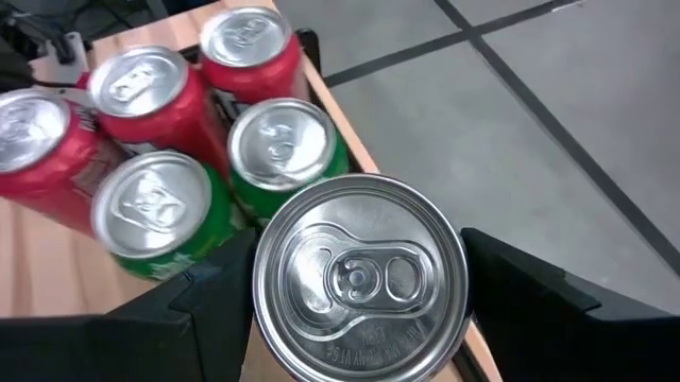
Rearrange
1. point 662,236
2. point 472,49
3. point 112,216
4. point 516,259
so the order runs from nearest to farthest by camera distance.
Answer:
1. point 516,259
2. point 112,216
3. point 662,236
4. point 472,49

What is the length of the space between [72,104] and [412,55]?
5.624ft

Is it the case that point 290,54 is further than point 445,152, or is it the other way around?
point 445,152

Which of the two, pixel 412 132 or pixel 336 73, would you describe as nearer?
pixel 412 132

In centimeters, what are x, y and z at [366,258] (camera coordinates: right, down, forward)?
(0.7, 1.8, 9.0)

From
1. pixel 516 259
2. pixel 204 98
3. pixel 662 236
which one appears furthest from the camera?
pixel 662 236

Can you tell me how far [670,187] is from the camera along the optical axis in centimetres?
134.8

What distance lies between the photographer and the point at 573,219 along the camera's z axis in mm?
1308

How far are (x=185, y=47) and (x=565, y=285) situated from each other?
0.648 meters

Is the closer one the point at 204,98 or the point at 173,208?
the point at 173,208

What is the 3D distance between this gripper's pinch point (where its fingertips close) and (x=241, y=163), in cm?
8.9

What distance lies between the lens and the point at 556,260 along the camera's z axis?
124.2 centimetres

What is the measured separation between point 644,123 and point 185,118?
6.327 feet

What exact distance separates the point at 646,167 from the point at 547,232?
1.777 feet

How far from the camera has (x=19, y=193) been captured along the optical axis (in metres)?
0.183

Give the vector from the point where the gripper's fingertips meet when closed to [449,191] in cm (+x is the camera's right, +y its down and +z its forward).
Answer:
(43.7, -0.8, 126.9)

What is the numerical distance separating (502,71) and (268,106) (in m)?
1.754

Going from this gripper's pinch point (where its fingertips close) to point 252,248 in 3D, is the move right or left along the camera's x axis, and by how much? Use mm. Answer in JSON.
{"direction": "left", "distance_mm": 33}

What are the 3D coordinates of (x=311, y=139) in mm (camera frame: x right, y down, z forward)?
(-13, -25, 175)

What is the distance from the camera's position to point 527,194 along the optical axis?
1.360m

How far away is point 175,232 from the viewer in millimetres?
156

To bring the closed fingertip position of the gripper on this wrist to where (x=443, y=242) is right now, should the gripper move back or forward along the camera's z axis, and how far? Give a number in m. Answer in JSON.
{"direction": "back", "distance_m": 0.019}

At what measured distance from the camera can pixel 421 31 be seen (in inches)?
70.16

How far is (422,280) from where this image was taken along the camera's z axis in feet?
0.289

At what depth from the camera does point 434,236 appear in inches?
3.57

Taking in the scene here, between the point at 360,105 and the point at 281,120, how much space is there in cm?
145.0

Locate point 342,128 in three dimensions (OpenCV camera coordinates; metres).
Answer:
(0.007, -0.086, 0.496)
